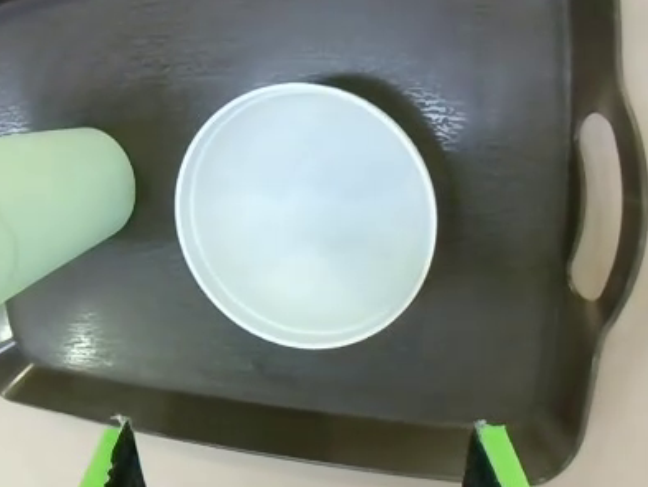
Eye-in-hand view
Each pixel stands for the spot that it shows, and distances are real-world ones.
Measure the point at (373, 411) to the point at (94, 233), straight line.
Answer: Around 7.1 inches, point to point.
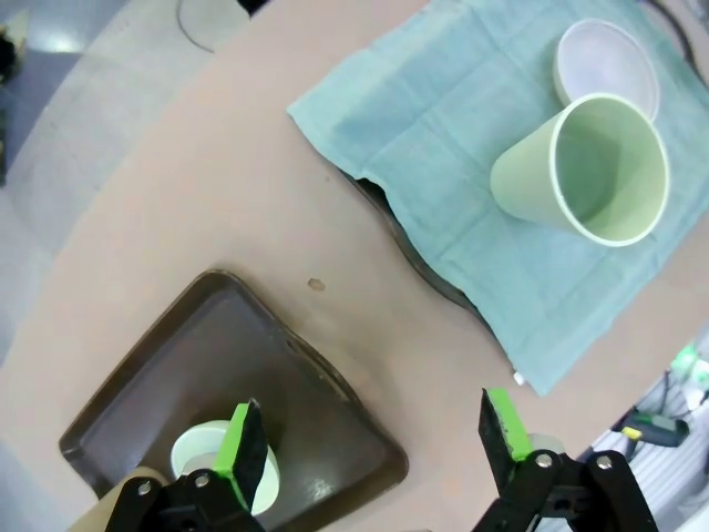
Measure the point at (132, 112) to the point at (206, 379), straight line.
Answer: Around 48.9 inches, point to point.
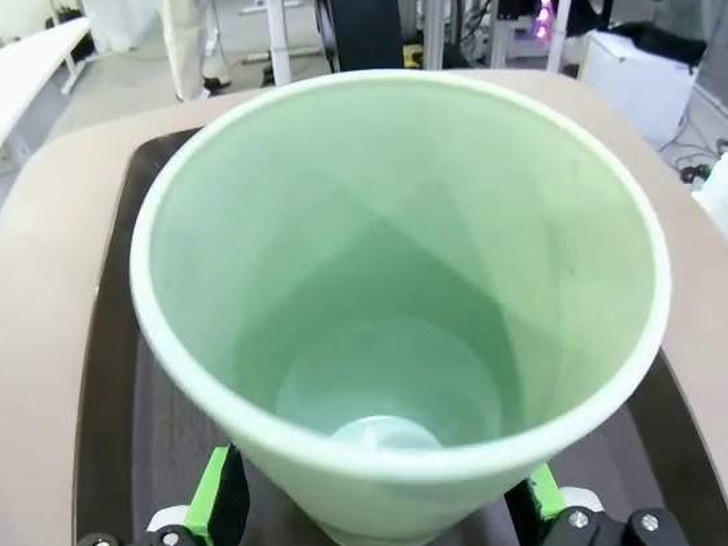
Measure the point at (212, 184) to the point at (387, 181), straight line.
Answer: Around 1.7 inches, point to point.
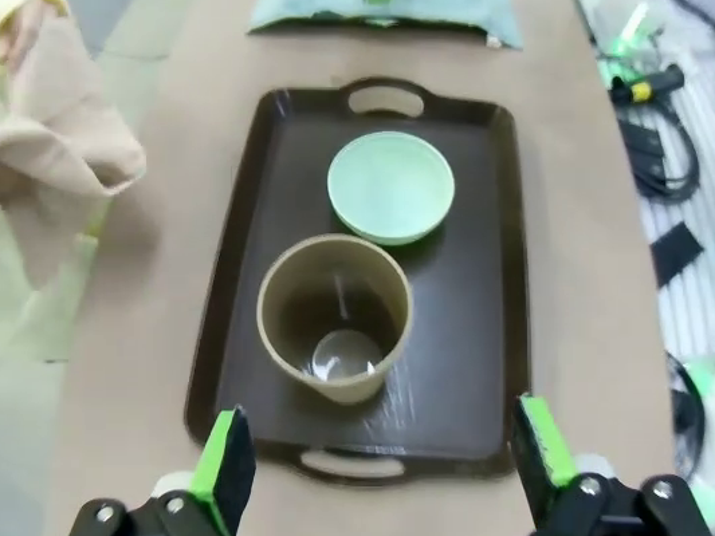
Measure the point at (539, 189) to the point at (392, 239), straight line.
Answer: Around 7.7 inches, point to point.
